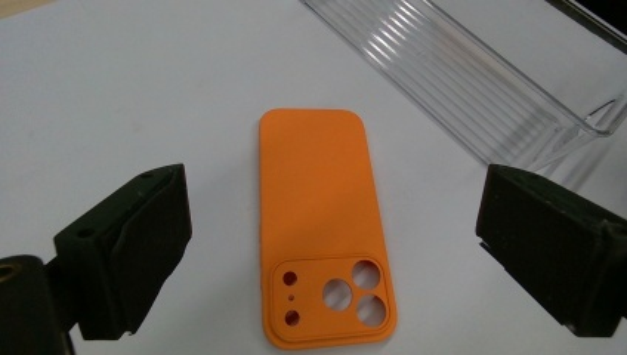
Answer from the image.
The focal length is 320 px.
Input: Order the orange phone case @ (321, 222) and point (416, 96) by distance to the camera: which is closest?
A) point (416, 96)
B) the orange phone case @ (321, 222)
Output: B
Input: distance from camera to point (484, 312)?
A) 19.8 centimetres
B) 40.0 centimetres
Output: A
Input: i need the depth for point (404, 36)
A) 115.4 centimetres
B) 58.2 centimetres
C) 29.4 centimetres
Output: C
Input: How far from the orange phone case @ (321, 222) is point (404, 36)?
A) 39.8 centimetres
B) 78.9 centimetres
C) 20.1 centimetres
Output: C
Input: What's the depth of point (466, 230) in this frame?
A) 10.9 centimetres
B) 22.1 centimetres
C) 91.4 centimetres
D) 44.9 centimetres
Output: B
